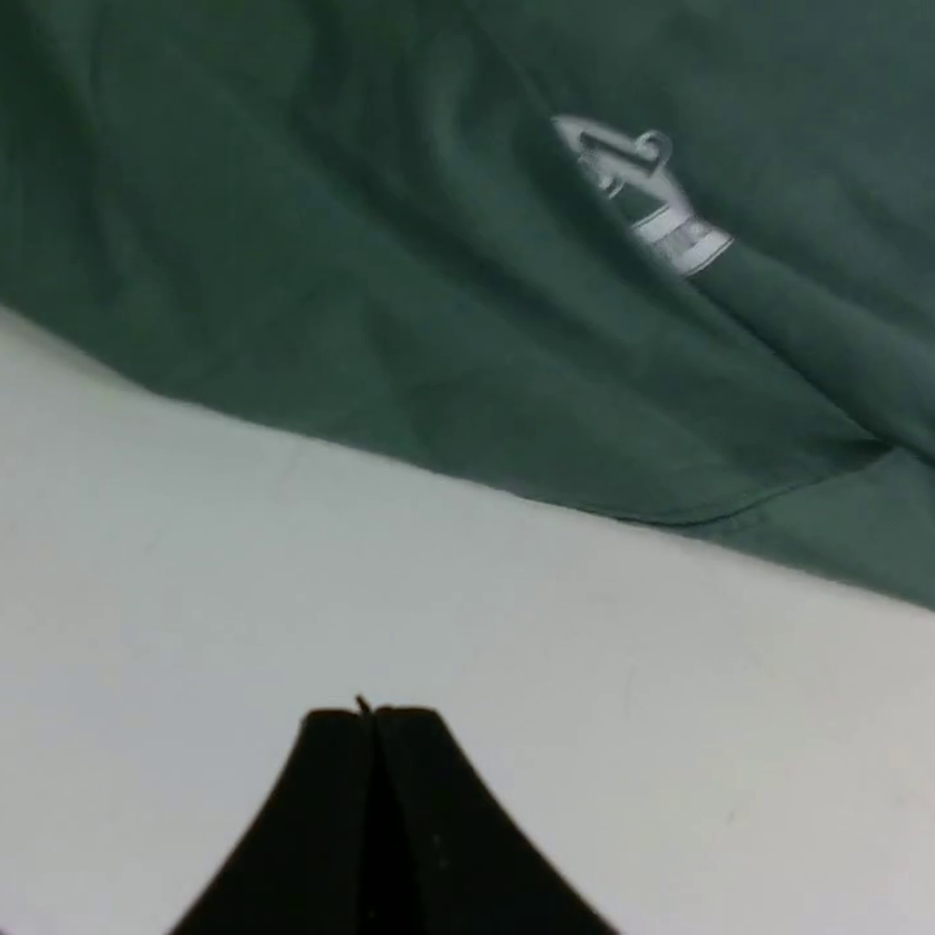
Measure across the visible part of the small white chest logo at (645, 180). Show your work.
True span ≈ 4.6 cm
Opposite edges: (598, 123), (712, 260)
Apparent span = √((712 - 598)² + (260 - 123)²) = 178 px
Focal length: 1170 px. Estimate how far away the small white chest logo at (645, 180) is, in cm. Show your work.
Distance from the camera = focal length · true span / apparent span = 1170 · 4.6 / 178 = 30.2 cm
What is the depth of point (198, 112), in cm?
32.2
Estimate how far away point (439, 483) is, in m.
0.316
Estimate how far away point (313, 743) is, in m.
0.105
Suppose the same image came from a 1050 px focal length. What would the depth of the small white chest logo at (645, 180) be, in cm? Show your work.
Distance from the camera = focal length · true span / apparent span = 1050 · 4.6 / 178 = 27.1 cm
